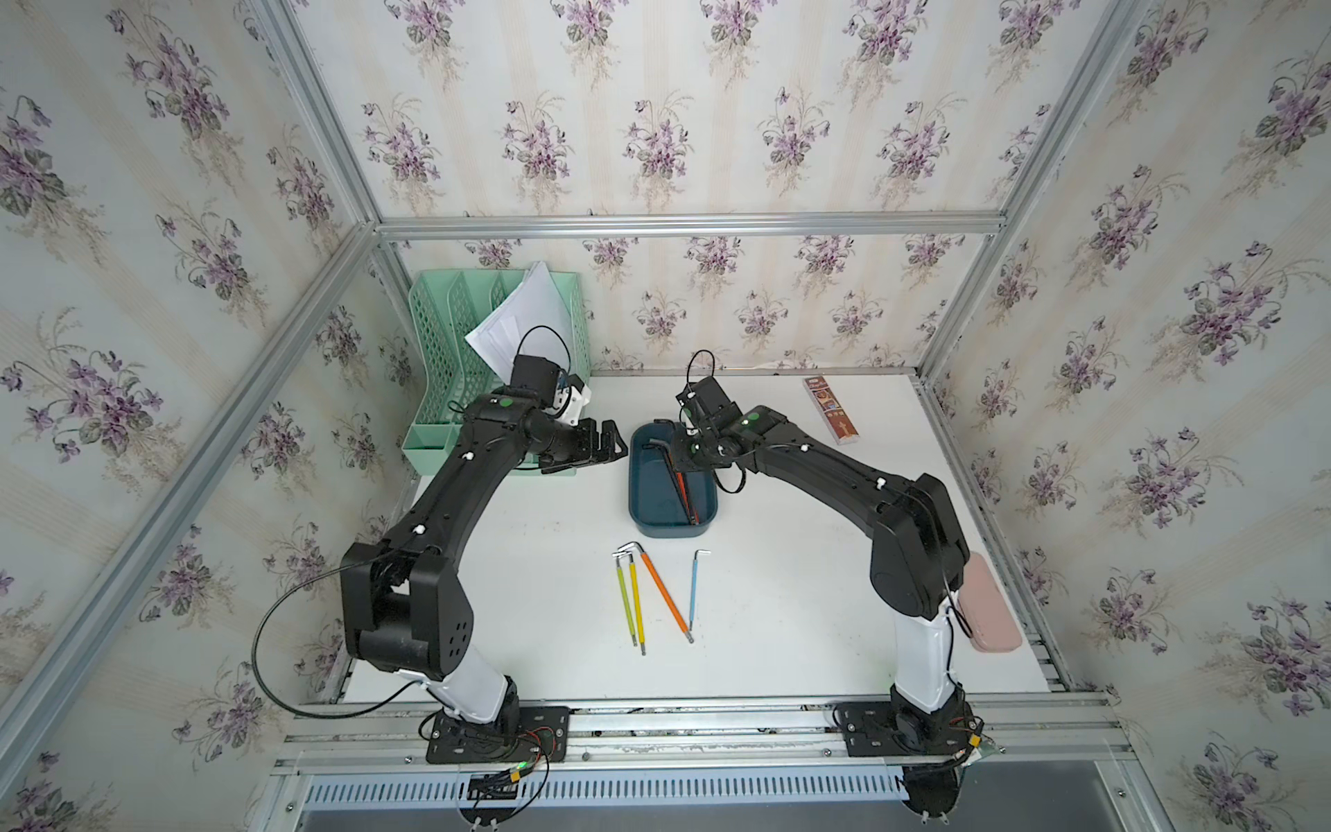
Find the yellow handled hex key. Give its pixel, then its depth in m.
(636, 591), 0.887 m
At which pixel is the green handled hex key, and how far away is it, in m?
(616, 557), 0.926 m
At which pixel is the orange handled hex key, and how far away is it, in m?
(647, 561), 0.921 m
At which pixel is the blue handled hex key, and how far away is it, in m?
(694, 563), 0.922 m
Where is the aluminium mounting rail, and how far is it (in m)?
(660, 738), 0.759 m
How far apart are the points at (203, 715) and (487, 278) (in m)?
0.806
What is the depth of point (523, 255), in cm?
104.1
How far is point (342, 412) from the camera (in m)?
0.910
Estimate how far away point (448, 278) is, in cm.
104.3
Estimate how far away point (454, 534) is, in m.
0.480
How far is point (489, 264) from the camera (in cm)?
104.8
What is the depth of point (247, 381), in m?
0.673
